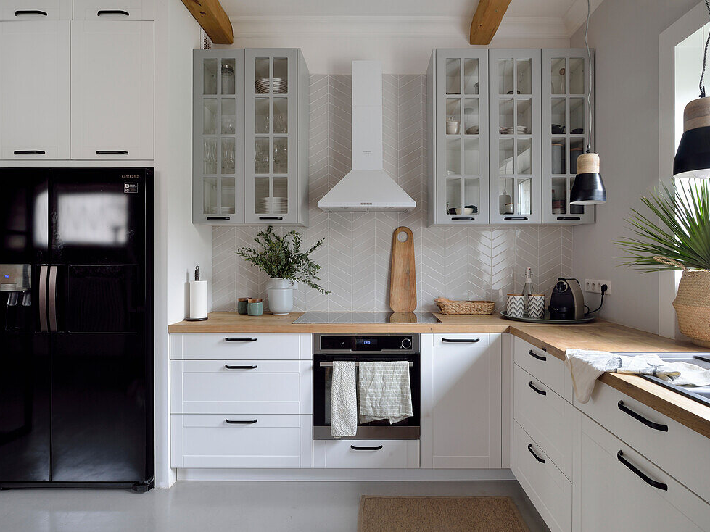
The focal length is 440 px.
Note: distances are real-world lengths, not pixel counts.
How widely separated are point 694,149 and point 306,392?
2009 mm

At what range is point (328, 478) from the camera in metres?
2.52

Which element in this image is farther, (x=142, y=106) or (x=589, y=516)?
(x=142, y=106)

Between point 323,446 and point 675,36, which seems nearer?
point 675,36

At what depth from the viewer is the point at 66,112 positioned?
2403mm

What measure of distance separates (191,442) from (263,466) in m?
0.42

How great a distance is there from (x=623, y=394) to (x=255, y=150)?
2.33m

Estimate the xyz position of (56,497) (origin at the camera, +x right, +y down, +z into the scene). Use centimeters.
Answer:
(-158, 122, 233)

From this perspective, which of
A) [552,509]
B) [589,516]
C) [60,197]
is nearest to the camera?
[589,516]

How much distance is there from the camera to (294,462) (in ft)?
8.06

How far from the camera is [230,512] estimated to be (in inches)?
86.8

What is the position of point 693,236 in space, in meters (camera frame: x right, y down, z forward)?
(1.35, -0.12, 1.76)

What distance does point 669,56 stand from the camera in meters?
2.03

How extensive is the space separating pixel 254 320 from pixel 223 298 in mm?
645

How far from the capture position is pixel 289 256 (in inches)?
117

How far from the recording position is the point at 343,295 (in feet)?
10.2

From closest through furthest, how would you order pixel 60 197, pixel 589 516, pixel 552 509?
pixel 589 516 < pixel 552 509 < pixel 60 197

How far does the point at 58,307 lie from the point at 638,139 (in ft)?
10.3

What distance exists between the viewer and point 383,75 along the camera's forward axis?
311cm

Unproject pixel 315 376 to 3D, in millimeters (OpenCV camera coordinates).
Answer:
(-222, 613, 2451)

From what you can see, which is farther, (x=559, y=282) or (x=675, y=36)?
(x=559, y=282)

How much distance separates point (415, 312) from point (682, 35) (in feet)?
6.56

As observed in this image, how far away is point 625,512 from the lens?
1299 millimetres
